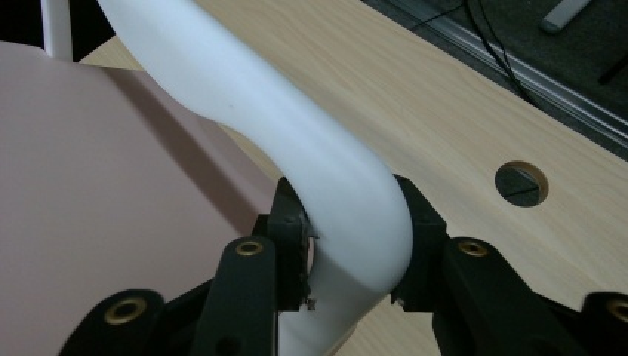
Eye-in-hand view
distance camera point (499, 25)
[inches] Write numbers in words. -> Forty-six inches.
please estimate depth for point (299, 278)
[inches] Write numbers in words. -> Three inches.
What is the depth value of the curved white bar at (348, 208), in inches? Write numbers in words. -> Three inches.
